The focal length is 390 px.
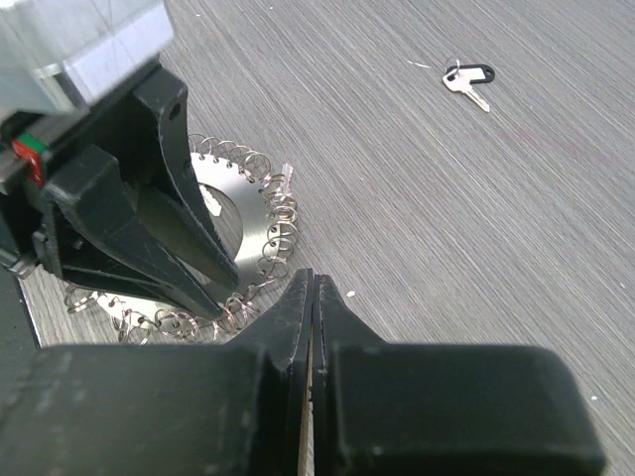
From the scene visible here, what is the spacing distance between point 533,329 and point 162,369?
11.44 inches

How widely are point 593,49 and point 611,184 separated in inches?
6.72

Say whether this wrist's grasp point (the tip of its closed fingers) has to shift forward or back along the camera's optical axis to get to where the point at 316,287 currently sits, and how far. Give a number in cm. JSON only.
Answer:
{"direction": "back", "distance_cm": 2.3}

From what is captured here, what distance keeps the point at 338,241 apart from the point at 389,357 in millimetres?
253

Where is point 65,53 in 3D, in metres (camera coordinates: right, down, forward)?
(-0.051, -0.037, 0.078)

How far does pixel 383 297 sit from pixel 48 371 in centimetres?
24.9

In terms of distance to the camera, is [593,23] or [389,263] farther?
[593,23]

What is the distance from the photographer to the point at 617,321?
275mm

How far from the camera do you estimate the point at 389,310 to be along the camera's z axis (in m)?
0.267

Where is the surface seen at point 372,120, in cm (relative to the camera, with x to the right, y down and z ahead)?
(4.6, -10.2, 33.7)

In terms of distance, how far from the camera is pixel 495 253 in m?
0.291

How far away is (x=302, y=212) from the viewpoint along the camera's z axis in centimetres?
29.5

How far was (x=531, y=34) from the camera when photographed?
0.401m

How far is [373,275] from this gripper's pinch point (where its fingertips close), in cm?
13.5

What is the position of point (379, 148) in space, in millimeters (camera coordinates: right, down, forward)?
(51, -75, 325)

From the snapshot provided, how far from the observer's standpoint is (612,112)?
0.362m

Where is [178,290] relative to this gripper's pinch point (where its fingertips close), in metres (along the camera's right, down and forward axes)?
(-0.065, 0.007, 0.037)

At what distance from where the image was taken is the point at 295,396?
5.6cm

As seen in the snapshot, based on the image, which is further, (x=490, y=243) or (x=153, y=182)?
(x=490, y=243)

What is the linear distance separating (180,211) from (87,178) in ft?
0.192

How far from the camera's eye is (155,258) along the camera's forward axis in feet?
0.554

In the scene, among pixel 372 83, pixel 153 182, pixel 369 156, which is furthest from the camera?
pixel 372 83

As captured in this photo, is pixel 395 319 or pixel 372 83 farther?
pixel 372 83

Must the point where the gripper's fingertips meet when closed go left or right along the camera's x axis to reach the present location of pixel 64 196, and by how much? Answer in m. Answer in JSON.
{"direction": "left", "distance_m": 0.074}

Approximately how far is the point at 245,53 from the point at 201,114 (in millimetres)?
82

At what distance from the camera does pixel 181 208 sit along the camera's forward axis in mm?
179

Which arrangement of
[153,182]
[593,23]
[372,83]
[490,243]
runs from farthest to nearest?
1. [593,23]
2. [372,83]
3. [490,243]
4. [153,182]
